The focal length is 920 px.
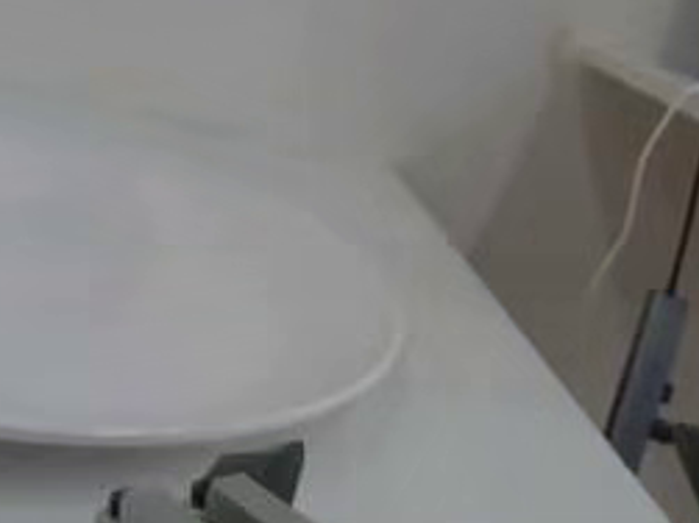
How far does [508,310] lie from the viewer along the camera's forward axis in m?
0.908

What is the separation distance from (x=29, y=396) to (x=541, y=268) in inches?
24.95

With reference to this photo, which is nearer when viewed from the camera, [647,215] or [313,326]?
[313,326]

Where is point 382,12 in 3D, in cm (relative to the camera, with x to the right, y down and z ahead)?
(3.0, -21.3, 78.1)

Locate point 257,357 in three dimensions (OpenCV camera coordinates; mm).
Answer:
(-40, 43, 423)

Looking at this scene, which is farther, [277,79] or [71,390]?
[277,79]

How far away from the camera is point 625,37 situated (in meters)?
0.836

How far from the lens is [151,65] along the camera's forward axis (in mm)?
761

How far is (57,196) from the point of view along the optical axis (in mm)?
528

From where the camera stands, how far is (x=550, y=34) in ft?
2.688

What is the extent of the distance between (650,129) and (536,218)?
0.460 feet

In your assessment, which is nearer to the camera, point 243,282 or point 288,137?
point 243,282

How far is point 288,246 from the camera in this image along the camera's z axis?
51.8 cm

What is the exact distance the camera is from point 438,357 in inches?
19.24

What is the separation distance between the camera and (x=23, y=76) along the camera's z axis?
74.2 centimetres

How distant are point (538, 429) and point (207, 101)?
45.2cm

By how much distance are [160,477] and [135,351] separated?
8.1 centimetres

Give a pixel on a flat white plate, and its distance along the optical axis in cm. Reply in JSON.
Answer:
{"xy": [1, 285], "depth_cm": 42.8}
